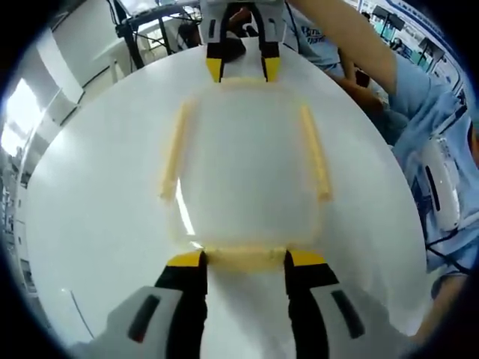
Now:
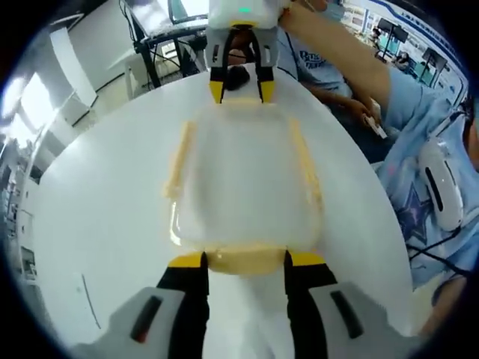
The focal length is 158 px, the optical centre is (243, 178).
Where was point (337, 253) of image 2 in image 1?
[366, 254]
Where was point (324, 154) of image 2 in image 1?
[344, 134]
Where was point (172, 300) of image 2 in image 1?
on the gripper
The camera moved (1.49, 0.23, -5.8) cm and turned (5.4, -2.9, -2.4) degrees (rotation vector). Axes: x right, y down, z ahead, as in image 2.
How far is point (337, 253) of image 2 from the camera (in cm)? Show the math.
In image 1: (366, 254)
Lens distortion: too large to triangulate
Estimated depth ≈ 15.9 cm
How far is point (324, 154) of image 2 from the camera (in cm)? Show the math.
In image 1: (344, 134)
Lens distortion: too large to triangulate
Estimated depth ≈ 22.5 cm
